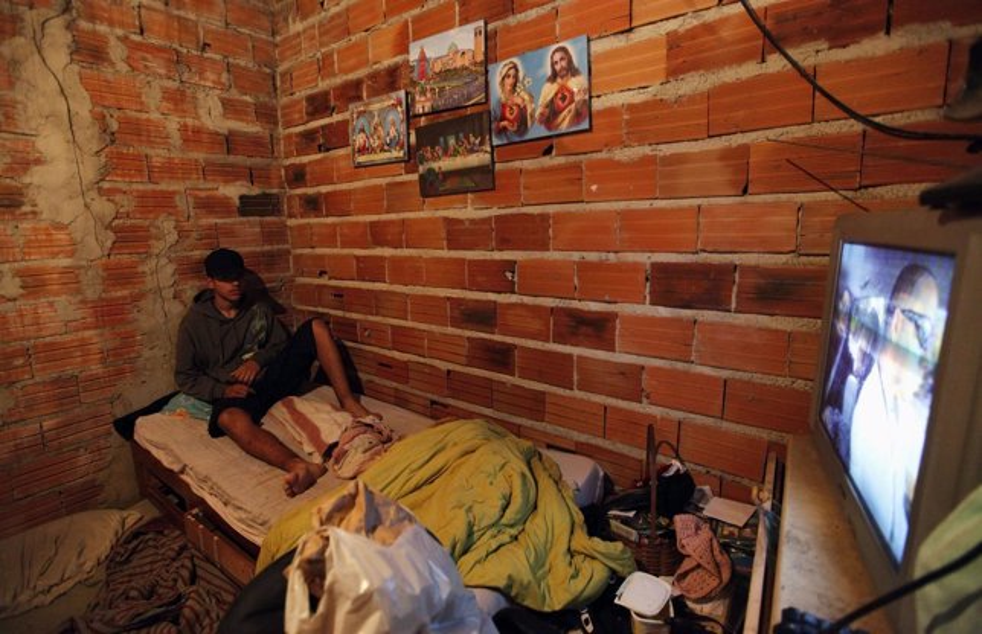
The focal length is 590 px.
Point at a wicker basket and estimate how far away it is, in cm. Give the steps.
Position in the image: (656, 541)
Edge pixels: (653, 425), (656, 575)
Apparent span = sqrt((656 - 653)^2 + (575 - 425)^2) = 150 px
True span: about 35.7 cm
Distance = focal length * true span / apparent span = 590 * 35.7 / 150 = 140.4 cm
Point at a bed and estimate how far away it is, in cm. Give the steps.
Position in the image: (403, 474)
Edge pixels: (137, 470), (627, 552)
Apparent span = sqrt((627 - 137)^2 + (552 - 470)^2) = 497 px
True span: about 135.2 cm
Distance = focal length * true span / apparent span = 590 * 135.2 / 497 = 160.5 cm
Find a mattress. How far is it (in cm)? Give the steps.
Position in the image: (263, 483)
Edge pixels: (134, 438), (601, 470)
Apparent span = sqrt((601 - 134)^2 + (470 - 438)^2) = 468 px
True span: about 143.2 cm
Distance = focal length * true span / apparent span = 590 * 143.2 / 468 = 180.5 cm
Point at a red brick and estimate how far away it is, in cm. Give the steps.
Position in the image: (885, 83)
Edge pixels: (816, 98), (946, 69)
Apparent span = sqrt((946 - 816)^2 + (98 - 69)^2) = 133 px
True span: about 27.8 cm
Distance = focal length * true span / apparent span = 590 * 27.8 / 133 = 123.3 cm
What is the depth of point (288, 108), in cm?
253.2
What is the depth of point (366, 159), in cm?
220.7
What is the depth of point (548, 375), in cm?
183.6
